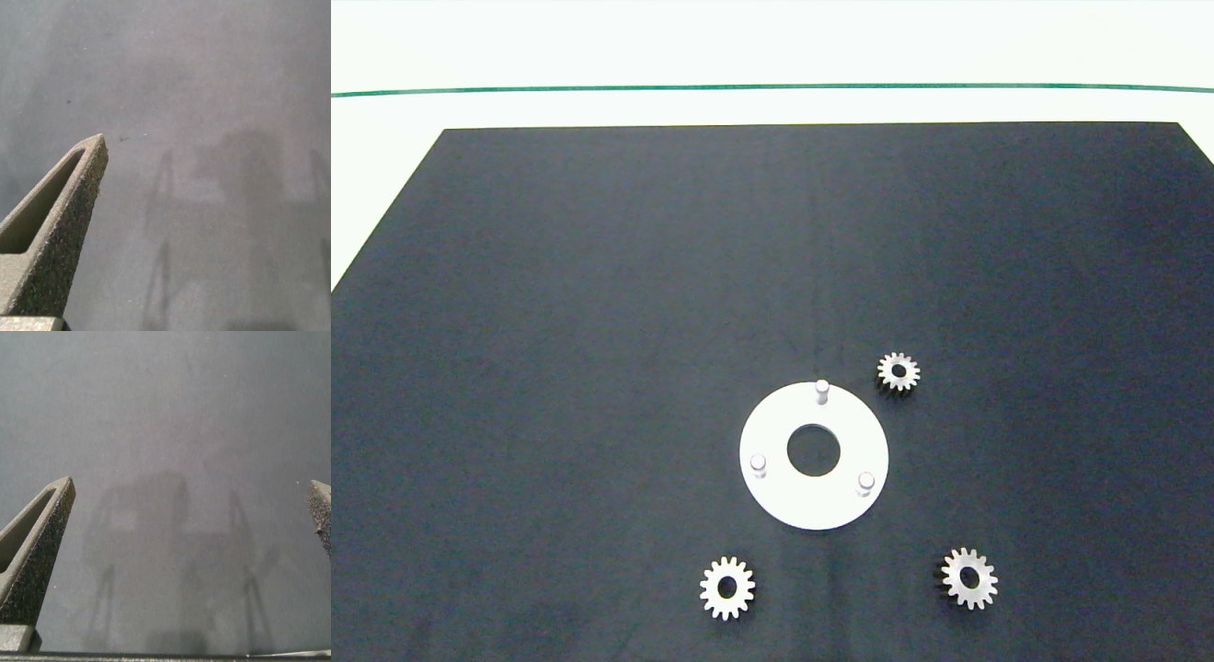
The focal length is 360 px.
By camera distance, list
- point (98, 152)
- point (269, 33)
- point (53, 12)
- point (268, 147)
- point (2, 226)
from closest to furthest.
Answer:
point (2, 226) < point (98, 152) < point (268, 147) < point (269, 33) < point (53, 12)

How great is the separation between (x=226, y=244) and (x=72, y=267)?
0.14 m

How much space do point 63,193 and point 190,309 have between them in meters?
0.15

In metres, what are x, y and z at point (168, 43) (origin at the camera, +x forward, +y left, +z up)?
(0.296, -0.003, 0.101)

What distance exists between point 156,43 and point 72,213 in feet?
0.76

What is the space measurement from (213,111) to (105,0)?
153 mm

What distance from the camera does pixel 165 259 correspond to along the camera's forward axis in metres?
0.23

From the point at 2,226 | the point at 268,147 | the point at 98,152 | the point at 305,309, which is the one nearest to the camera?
the point at 2,226

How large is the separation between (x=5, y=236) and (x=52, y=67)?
24.6 centimetres

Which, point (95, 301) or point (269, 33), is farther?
point (269, 33)

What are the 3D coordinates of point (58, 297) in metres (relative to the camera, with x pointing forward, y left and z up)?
(0.090, 0.025, -0.032)

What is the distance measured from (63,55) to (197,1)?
124mm

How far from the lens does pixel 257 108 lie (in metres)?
0.26

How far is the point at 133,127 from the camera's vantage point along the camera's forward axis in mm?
270

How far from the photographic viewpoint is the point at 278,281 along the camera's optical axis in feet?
0.69

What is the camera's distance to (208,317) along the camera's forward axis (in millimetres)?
211

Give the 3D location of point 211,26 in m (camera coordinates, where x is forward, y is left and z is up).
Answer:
(0.295, -0.039, 0.117)

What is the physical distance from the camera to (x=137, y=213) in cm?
24.4

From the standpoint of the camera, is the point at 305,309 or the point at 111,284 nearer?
the point at 305,309

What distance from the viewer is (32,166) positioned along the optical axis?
0.27m

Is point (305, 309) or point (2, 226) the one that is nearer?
point (2, 226)

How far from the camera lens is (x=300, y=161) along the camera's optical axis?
0.778ft

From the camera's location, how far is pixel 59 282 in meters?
0.09
